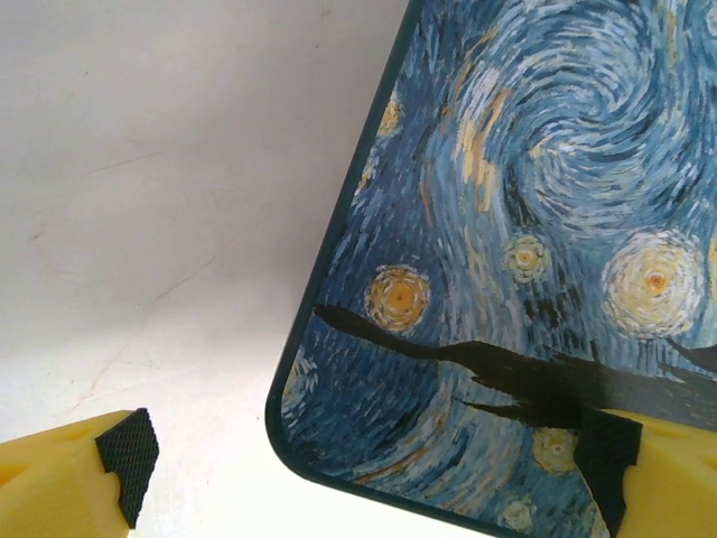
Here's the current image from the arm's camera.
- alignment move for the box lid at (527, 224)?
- The offset is 3.2 cm right and 4.0 cm up.
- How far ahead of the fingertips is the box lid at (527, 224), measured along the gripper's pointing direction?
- Approximately 1.7 cm.
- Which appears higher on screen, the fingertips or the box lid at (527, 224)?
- The box lid at (527, 224) is higher in the frame.
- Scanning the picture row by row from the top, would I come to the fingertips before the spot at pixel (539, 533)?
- Yes.
